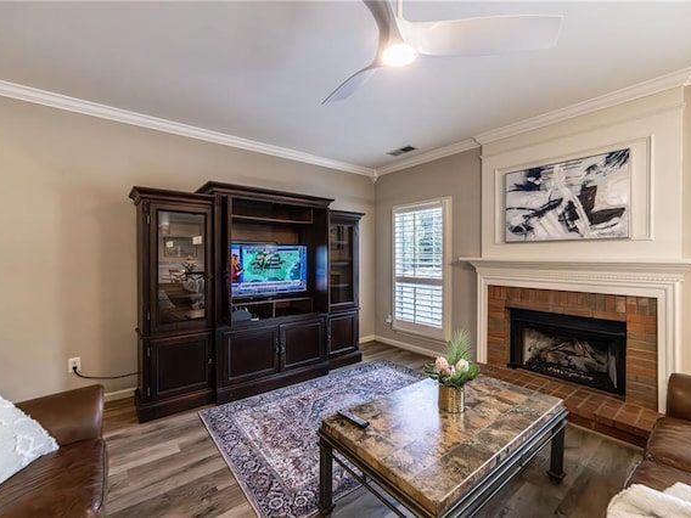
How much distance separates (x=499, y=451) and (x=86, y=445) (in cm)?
189

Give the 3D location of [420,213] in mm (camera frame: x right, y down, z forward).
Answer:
(997, -610, 4289)

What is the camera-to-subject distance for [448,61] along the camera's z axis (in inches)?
87.4

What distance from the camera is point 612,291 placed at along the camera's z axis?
2.71 metres

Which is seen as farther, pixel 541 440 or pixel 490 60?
pixel 490 60

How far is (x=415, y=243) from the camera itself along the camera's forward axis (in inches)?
171

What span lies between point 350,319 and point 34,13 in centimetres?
356

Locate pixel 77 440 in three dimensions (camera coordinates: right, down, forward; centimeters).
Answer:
(-129, 88, 154)

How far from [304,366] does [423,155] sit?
2980mm

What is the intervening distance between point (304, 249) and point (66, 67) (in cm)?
247

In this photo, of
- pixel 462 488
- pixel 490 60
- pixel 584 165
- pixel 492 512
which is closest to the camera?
pixel 462 488

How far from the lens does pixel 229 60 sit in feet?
7.24

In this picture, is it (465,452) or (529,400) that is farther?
(529,400)

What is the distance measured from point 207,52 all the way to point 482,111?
7.71 ft

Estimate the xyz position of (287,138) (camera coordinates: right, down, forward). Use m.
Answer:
(-0.65, -1.36, 3.60)

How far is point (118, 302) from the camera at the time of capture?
9.71 feet

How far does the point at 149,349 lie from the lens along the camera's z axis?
263 centimetres

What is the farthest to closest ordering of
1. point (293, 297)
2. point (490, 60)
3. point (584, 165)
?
point (293, 297), point (584, 165), point (490, 60)

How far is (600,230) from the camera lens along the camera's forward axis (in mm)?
2772

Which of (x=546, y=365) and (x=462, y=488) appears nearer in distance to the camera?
(x=462, y=488)

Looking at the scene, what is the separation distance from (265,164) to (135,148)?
1.33 meters

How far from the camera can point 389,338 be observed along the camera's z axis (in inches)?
186

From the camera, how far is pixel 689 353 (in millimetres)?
2424
